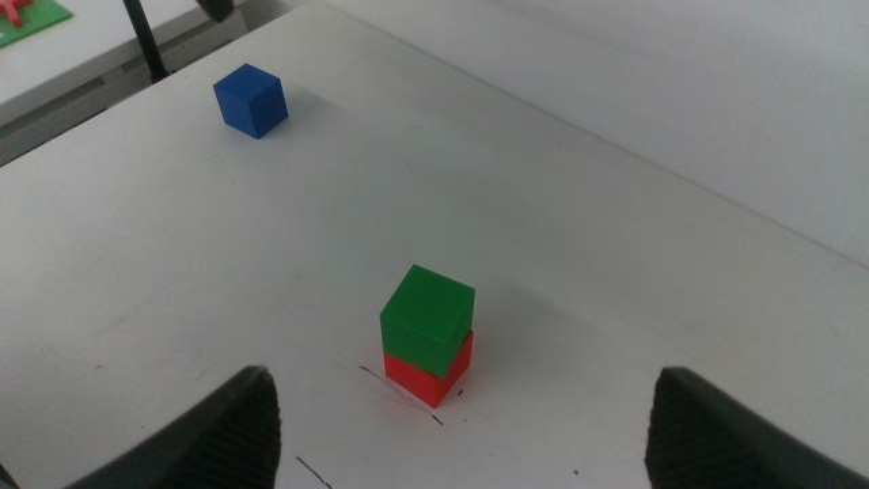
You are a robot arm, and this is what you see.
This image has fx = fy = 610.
Input: How much farther forward along the gripper's axis is the green cube than the fingertips in cm? Just the number.
Output: 27.3
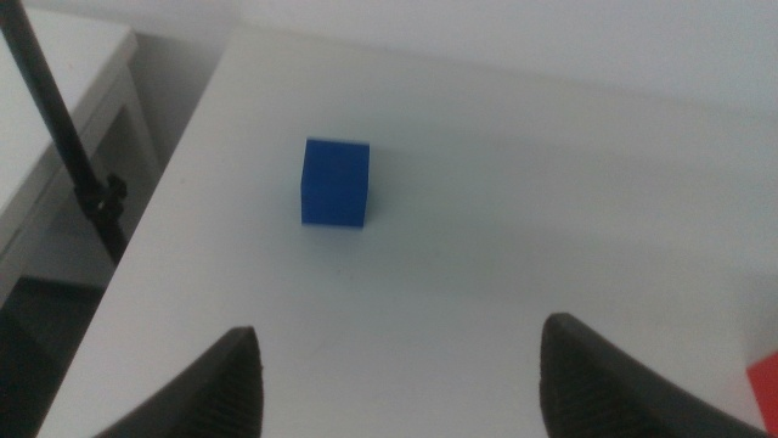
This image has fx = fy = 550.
Input: How much farther forward along the gripper's axis is the blue cube than the fingertips in cm? Just the number.
Output: 30.1
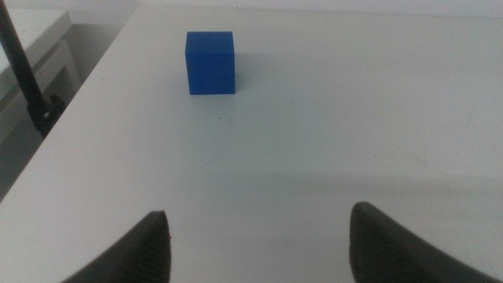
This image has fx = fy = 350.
Input: How much farther forward along the gripper's axis is the blue cube than the fingertips in cm? Just the number.
Output: 28.9
